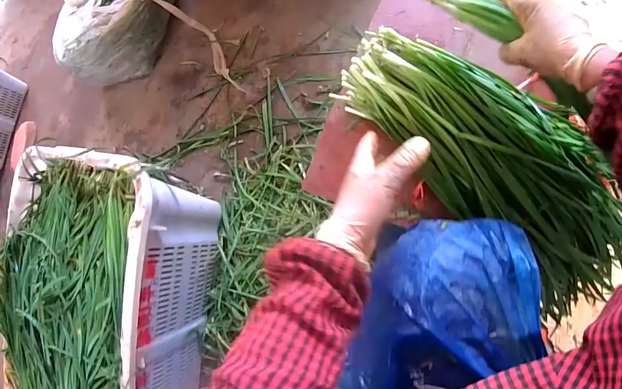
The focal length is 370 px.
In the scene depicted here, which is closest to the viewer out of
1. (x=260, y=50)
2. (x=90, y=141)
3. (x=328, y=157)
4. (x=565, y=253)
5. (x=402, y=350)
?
(x=402, y=350)

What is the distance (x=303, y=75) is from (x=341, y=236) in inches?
25.91

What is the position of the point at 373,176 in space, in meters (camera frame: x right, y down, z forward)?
(0.055, -0.017, 0.322)

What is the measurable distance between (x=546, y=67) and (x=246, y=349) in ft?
1.149

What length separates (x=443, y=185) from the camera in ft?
1.405

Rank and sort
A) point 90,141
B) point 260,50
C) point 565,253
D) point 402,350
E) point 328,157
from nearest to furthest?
1. point 402,350
2. point 565,253
3. point 328,157
4. point 260,50
5. point 90,141

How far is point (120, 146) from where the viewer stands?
1.022 metres

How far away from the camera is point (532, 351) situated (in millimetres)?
288

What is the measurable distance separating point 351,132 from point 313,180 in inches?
3.37

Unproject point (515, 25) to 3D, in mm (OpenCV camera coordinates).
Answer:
(182, -169, 279)

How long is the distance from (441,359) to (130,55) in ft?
3.408

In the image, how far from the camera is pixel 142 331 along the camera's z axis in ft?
1.842

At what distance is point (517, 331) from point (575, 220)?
184 mm

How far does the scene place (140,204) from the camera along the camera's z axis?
1.737 ft

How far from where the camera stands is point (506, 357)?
11.83 inches

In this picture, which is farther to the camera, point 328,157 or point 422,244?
point 328,157

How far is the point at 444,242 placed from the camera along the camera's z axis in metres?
0.338

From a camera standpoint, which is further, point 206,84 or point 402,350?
point 206,84

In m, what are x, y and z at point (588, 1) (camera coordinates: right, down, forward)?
(0.719, -0.586, 0.687)

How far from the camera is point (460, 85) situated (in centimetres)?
37.2

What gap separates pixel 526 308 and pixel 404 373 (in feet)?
0.470

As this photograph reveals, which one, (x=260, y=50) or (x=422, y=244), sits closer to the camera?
(x=422, y=244)

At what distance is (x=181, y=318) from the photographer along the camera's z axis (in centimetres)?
71.2
